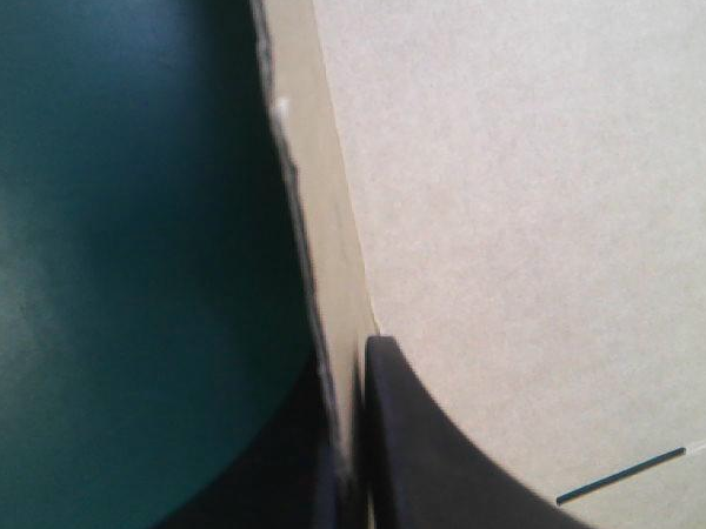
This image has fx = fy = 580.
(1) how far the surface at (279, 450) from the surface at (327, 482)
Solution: 1.0 cm
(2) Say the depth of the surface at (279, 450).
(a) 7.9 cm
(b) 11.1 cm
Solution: a
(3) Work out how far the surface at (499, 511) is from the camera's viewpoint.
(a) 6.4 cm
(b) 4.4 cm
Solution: a
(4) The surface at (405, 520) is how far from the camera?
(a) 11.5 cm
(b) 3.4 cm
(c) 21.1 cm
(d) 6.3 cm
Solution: d
